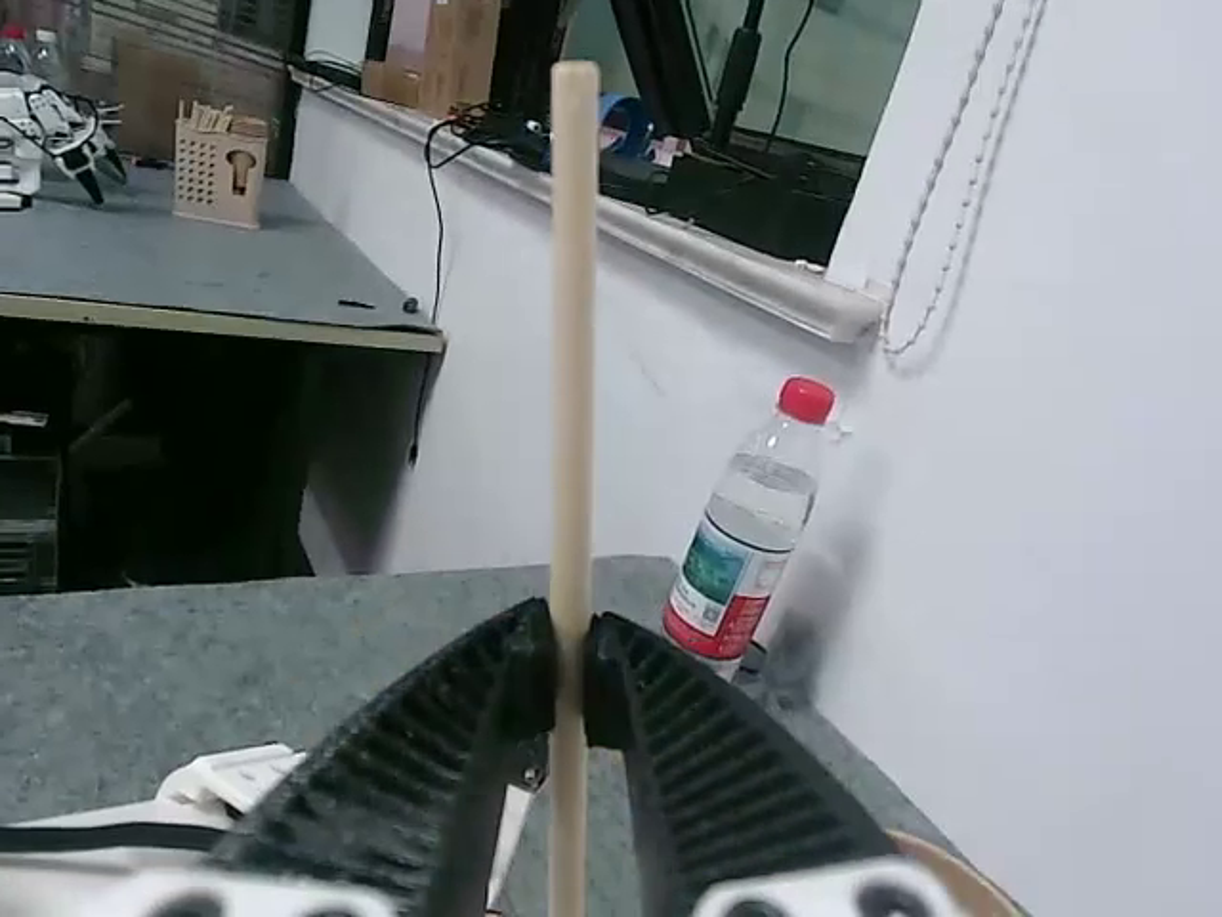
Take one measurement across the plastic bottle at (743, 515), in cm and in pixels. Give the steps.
Real span ≈ 5.8 cm
Endpoints: (711, 500), (797, 541)
Apparent span = √((797 - 711)² + (541 - 500)²) = 95 px
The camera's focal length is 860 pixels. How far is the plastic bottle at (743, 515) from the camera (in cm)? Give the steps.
Depth = focal length × real span / apparent span = 860 × 5.8 / 95 = 52.5 cm
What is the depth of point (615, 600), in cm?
63.9
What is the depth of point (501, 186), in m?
0.958
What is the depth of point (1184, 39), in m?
0.410
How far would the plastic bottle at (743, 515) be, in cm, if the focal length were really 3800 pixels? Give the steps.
Depth = focal length × real span / apparent span = 3800 × 5.8 / 95 = 232.0 cm
